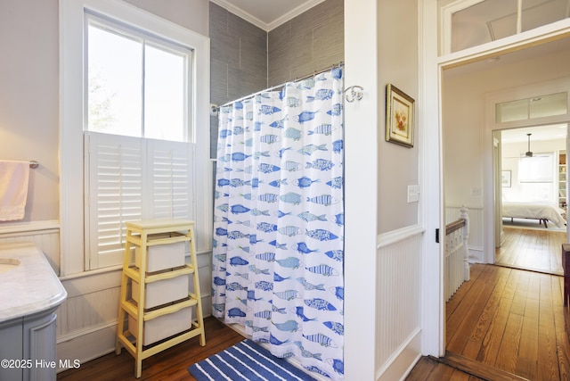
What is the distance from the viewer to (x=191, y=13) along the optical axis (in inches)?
90.7

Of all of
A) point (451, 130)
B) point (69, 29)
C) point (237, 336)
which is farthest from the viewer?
point (451, 130)

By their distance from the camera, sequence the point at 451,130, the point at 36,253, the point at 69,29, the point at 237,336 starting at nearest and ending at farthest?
1. the point at 36,253
2. the point at 69,29
3. the point at 237,336
4. the point at 451,130

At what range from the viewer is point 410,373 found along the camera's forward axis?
67.6 inches

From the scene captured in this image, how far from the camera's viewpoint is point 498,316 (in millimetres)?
2430

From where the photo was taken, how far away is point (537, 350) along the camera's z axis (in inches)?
75.7

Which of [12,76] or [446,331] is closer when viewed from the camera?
[12,76]

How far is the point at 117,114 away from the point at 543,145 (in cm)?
1087

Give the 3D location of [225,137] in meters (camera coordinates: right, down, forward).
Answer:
(-0.51, -0.45, 2.31)

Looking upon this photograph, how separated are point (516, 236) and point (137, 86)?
287 inches

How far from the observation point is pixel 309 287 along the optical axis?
1643 mm

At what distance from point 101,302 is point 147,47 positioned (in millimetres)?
1956

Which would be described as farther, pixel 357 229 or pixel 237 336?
pixel 237 336

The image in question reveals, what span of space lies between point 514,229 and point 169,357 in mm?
7913

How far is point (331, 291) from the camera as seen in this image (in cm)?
157

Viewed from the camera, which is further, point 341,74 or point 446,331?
point 446,331

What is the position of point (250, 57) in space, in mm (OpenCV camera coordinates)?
(-354, -1372, 2762)

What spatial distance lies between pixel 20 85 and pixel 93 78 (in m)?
0.41

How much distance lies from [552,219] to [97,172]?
8.78 metres

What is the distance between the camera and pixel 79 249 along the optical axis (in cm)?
178

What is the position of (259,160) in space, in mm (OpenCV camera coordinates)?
(-188, -224, 1976)

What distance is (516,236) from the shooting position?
5.79 meters

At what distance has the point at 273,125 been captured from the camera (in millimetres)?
1920
